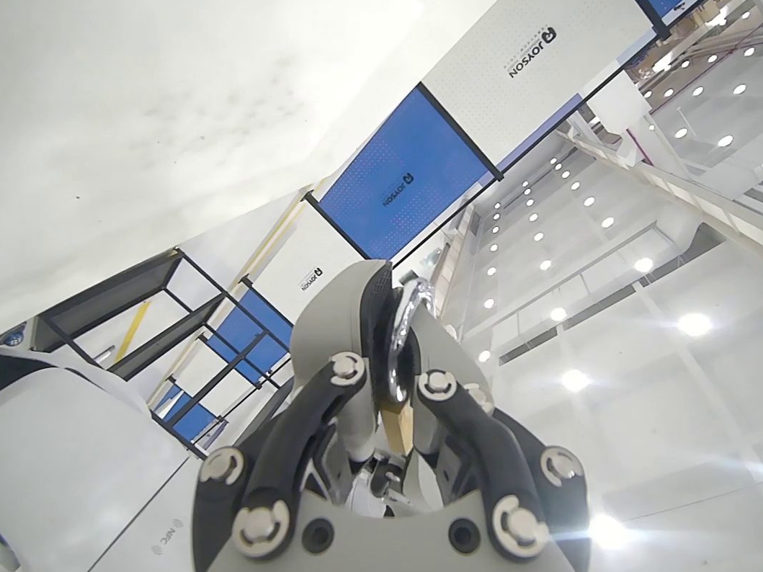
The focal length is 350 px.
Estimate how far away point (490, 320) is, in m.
11.138
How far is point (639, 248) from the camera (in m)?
9.519
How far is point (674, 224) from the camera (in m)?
9.232
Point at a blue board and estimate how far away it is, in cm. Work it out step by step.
Pixel: (416, 163)
Edges: (343, 227), (454, 128)
Apparent span = √((454 − 343)² + (227 − 128)²) = 149 px
Real span ≈ 146.8 cm
Depth = focal length × real span / apparent span = 350 × 146.8 / 149 = 344.8 cm
